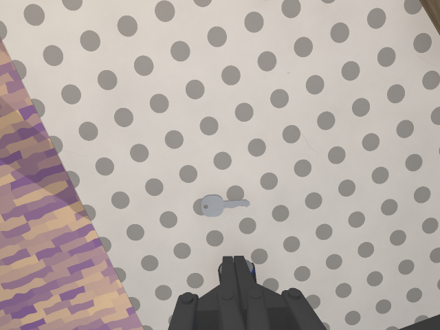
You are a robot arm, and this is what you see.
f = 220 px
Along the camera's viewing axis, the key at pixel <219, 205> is 20 cm out.
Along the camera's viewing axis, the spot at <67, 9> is 18 cm out.
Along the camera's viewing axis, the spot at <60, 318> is 89 cm out.
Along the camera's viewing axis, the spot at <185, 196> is 20 cm out.
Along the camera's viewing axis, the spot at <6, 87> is 77 cm out.
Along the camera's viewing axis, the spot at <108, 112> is 19 cm out.
